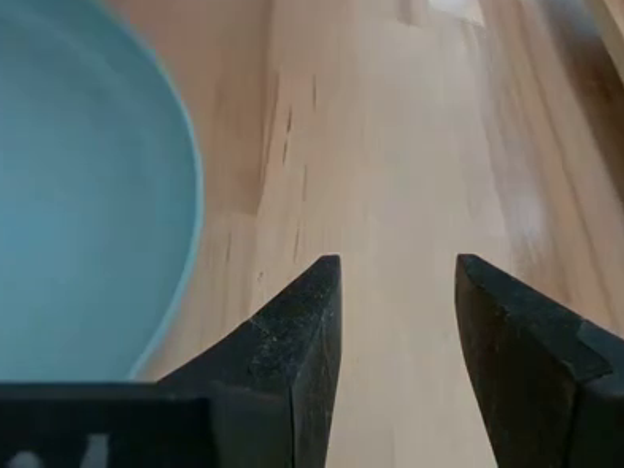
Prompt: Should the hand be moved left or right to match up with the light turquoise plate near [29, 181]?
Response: Left

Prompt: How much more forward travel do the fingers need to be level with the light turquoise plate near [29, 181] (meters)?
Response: 0.047 meters

